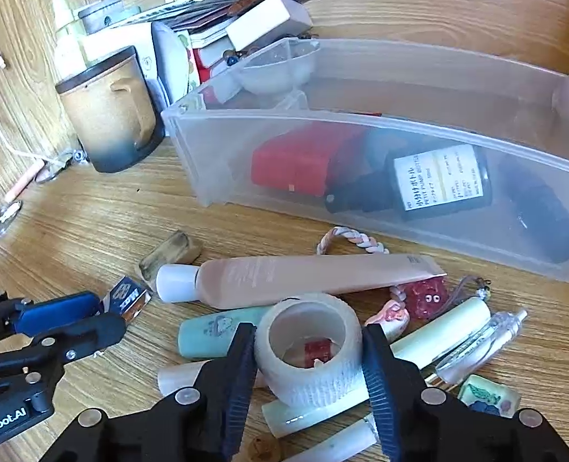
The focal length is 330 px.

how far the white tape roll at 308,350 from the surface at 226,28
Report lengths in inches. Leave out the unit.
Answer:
13.4
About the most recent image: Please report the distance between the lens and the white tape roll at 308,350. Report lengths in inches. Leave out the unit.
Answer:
4.9
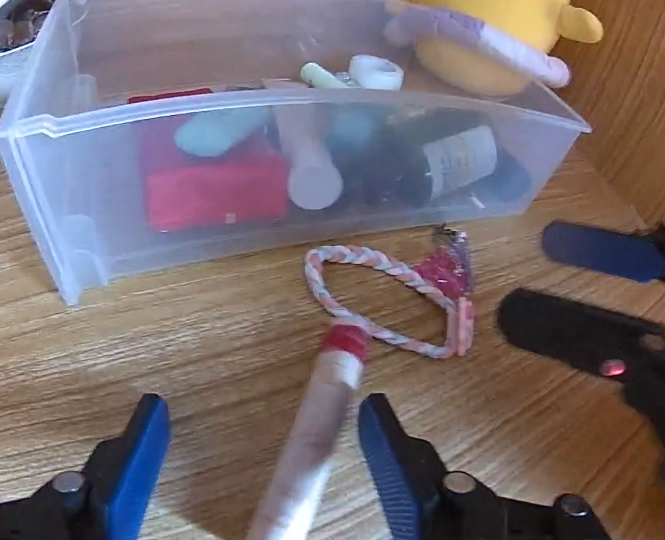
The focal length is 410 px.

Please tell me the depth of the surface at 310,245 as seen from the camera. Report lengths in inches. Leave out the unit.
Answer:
6.9
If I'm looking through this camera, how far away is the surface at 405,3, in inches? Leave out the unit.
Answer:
10.0
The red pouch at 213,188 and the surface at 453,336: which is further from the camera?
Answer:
surface at 453,336
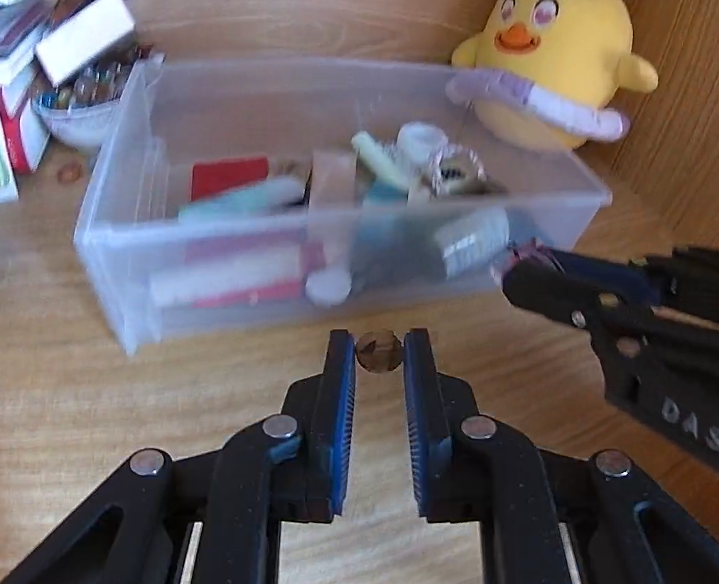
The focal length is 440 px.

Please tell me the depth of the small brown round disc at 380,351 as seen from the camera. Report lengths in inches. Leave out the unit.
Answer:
5.2
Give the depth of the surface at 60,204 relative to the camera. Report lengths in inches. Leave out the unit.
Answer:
9.6
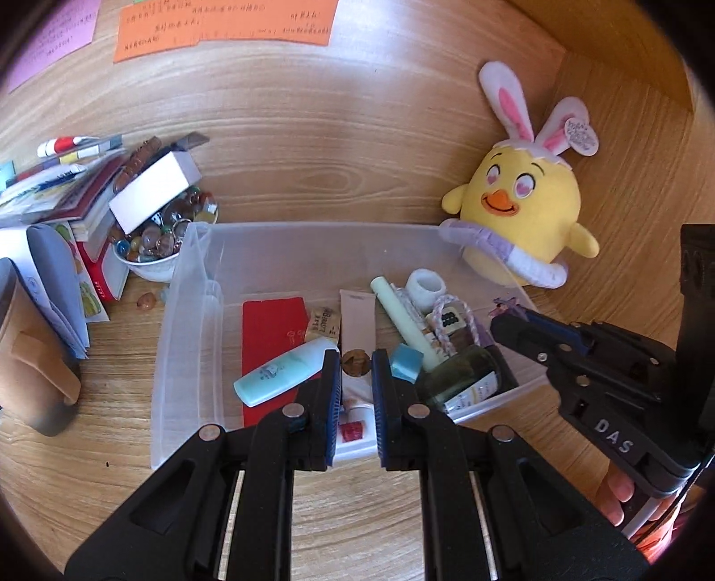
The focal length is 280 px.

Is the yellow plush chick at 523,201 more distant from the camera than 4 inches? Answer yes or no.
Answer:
Yes
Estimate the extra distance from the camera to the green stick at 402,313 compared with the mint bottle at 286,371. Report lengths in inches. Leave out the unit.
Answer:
3.2
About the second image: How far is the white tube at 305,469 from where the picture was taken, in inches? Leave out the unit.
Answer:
4.2
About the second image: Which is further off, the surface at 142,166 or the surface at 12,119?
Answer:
surface at 142,166
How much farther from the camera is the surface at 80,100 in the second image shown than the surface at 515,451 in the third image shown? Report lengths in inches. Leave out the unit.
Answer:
4.4
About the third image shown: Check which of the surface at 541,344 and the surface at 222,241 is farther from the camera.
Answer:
surface at 541,344
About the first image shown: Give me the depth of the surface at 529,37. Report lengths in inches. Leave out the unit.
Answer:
9.4
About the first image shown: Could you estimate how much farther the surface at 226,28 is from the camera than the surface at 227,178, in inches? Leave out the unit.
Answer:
4.1
